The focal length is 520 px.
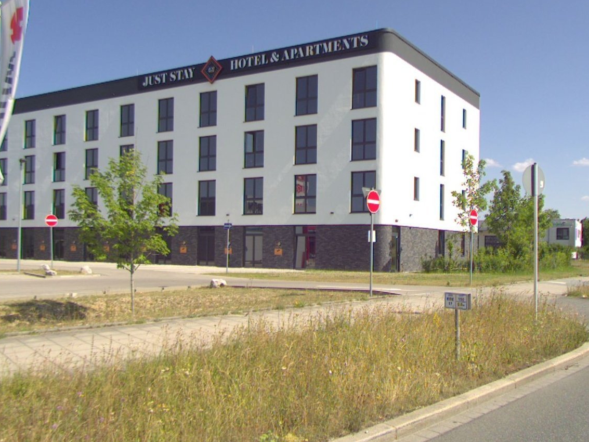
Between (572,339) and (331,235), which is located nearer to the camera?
(572,339)

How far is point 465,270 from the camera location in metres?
28.5

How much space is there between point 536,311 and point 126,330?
23.4 ft

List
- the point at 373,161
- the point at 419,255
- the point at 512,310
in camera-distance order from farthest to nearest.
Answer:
1. the point at 419,255
2. the point at 373,161
3. the point at 512,310

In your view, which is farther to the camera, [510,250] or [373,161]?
[373,161]

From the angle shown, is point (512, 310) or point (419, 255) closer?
point (512, 310)

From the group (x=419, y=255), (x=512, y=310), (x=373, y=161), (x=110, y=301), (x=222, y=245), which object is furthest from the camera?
(x=222, y=245)

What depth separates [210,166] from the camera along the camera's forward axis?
126 ft

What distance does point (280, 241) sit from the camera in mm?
34746

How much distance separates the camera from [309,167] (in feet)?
112

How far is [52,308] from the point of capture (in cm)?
1509

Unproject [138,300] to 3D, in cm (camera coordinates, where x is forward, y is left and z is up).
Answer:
(1670, 505, -250)

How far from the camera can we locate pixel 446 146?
3861 centimetres

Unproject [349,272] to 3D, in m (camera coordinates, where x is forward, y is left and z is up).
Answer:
(28.31, -3.00, -2.71)

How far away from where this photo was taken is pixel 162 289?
62.6ft

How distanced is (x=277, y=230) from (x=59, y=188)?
22724 millimetres

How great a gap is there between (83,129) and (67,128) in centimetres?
193

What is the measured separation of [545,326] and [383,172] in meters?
24.1

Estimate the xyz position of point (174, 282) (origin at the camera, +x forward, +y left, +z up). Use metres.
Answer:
(23.20, 5.39, -2.68)

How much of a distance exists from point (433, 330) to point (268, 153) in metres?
28.3

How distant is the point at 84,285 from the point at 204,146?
1940 cm

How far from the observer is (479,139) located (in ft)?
145

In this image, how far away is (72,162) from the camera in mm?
45154
